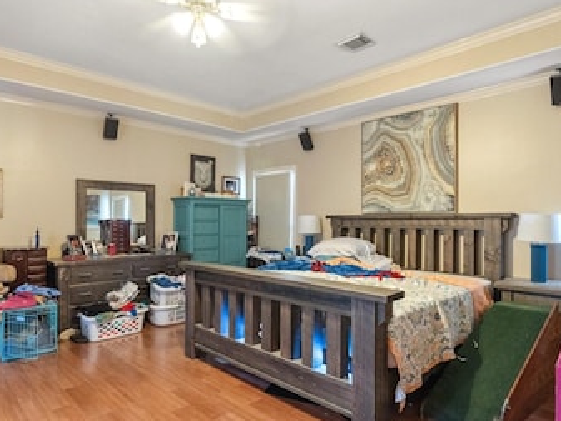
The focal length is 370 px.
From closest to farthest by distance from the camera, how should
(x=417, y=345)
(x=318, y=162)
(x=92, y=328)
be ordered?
(x=417, y=345), (x=92, y=328), (x=318, y=162)

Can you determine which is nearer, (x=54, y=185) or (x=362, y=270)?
(x=362, y=270)

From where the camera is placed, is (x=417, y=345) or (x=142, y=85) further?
(x=142, y=85)

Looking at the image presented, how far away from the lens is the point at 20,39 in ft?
10.7

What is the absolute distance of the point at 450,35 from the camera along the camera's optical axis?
317 cm

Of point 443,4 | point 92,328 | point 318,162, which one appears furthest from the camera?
point 318,162

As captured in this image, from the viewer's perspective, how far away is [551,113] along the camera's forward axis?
326 cm

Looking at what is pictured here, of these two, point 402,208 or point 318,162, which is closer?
point 402,208

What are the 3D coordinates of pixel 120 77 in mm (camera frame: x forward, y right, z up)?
(4161, -1754, 1458)

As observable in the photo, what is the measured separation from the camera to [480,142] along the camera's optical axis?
365 cm

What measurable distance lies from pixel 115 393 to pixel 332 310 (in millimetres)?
1706

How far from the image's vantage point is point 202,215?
5103 mm

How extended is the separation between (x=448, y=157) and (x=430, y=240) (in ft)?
2.86

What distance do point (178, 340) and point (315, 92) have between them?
10.5ft

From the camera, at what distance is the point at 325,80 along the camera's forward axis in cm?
426

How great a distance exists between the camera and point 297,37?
3.24 m

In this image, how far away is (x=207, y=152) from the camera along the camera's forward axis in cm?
576

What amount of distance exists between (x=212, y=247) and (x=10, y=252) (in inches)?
89.1

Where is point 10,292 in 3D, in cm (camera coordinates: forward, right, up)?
(375, -269, -82)

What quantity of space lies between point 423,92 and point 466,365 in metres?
2.57

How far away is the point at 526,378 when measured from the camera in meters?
2.23

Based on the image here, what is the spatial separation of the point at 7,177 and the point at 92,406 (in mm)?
2814

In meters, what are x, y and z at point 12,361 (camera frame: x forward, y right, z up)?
(3.27, -2.34, -1.33)
